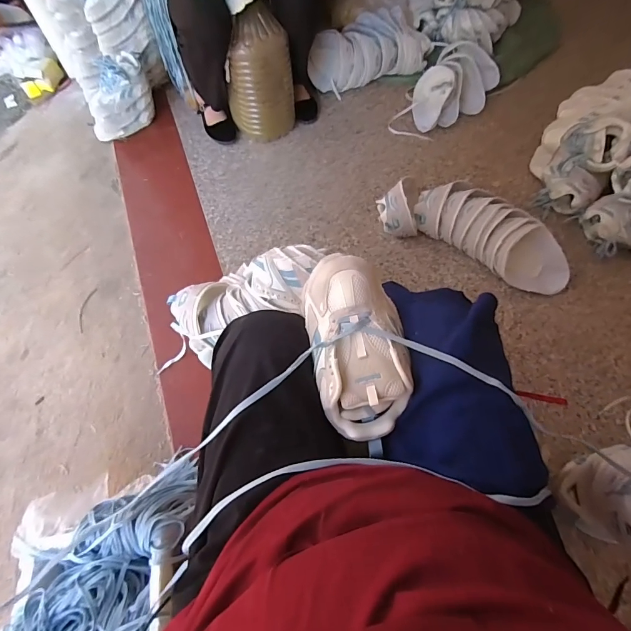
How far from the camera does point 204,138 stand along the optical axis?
122.7 centimetres

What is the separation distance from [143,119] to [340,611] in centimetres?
140.9

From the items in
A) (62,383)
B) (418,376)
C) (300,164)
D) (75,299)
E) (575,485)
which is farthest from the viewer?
(300,164)

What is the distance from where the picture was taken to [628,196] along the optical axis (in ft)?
2.913

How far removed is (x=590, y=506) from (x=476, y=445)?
1.410 feet

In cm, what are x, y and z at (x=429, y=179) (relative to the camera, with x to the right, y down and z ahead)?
(35.5, -42.5, 116.3)

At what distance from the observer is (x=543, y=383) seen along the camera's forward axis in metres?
0.885

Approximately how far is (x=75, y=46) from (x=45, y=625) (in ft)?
4.842

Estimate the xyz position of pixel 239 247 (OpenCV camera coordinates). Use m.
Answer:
(-0.213, -0.191, 1.060)

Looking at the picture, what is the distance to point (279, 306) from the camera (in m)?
0.717

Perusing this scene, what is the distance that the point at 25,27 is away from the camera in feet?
4.670

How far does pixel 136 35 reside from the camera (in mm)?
1173

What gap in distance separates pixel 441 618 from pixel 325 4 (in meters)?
1.820

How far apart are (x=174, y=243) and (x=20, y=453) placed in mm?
633

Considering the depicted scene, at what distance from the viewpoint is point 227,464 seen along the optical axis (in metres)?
0.412

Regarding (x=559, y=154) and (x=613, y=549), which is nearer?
(x=613, y=549)

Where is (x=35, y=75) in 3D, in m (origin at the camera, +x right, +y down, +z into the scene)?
(-1.008, -0.865, 1.385)

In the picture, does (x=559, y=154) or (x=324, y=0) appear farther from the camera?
(x=324, y=0)

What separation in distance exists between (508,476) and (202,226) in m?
0.980

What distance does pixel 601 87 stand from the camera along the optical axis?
0.992 metres

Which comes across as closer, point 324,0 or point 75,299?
point 75,299

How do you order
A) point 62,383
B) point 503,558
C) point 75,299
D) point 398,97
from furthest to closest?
point 398,97, point 75,299, point 62,383, point 503,558

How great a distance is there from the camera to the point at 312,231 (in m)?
1.087
